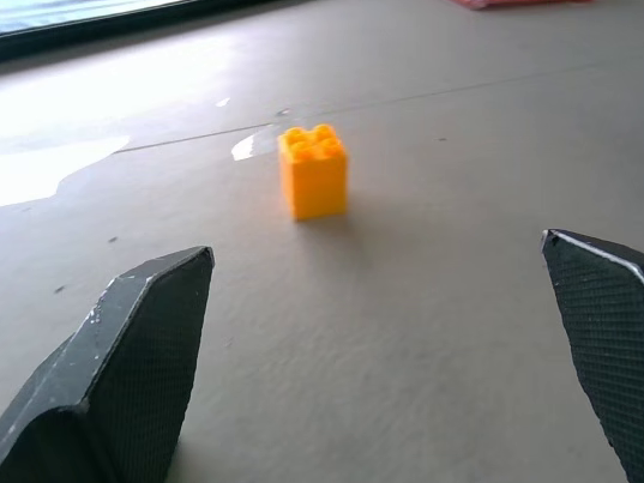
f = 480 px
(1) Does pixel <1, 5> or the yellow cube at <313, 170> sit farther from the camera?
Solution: pixel <1, 5>
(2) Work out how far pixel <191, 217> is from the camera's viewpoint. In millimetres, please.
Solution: 249mm
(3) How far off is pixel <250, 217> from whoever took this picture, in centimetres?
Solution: 24.8cm
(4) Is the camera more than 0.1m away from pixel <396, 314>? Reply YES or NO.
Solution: YES
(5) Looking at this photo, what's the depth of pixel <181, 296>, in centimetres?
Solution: 8.6cm
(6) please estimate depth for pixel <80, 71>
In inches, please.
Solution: 16.8in
